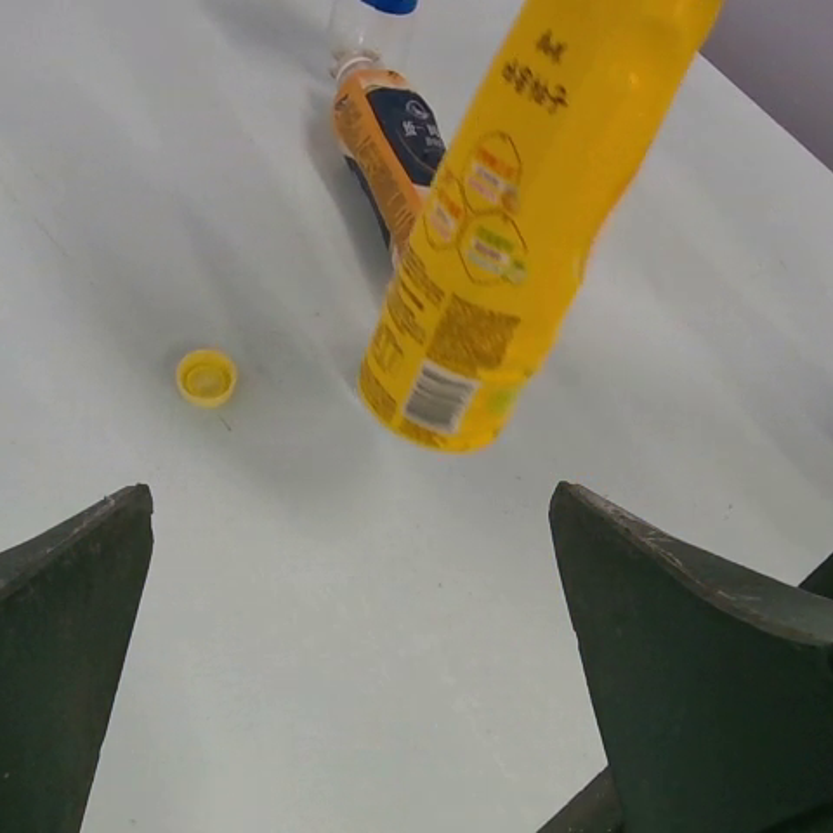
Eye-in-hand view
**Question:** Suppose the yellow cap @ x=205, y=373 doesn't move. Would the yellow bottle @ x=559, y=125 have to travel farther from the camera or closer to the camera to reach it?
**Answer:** farther

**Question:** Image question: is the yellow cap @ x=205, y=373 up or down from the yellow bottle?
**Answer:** down

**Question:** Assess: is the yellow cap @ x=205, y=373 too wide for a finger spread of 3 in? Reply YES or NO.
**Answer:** NO

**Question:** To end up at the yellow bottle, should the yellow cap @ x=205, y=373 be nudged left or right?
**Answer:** right

